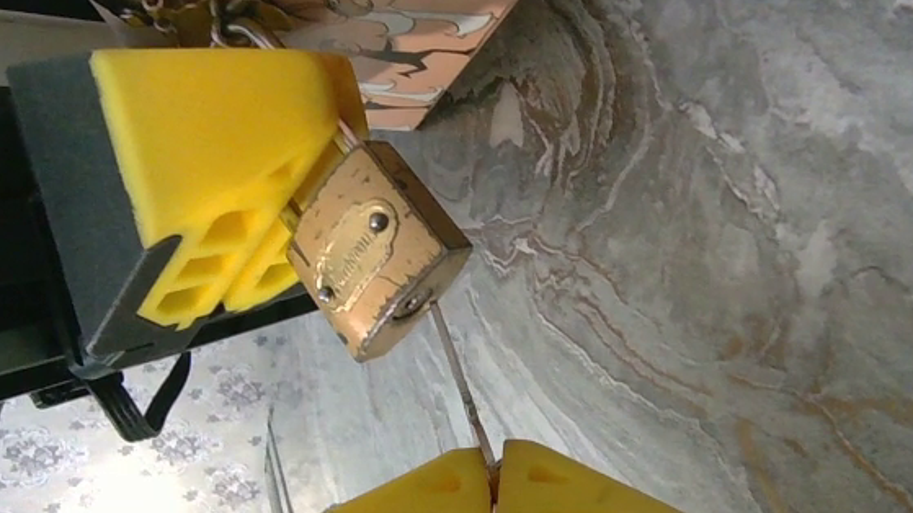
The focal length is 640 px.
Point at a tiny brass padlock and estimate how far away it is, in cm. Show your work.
Location: (376, 250)
Opposite edges: (320, 187), (422, 312)
Span in pixels = √((422 − 320)² + (312 − 187)²) = 161 px
Actual span ≈ 2.8 cm
Distance = focal length × actual span ÷ span in pixels = 640 × 2.8 ÷ 161 = 11.1 cm
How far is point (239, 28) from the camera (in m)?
0.124
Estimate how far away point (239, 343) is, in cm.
70.8
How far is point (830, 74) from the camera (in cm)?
8.4
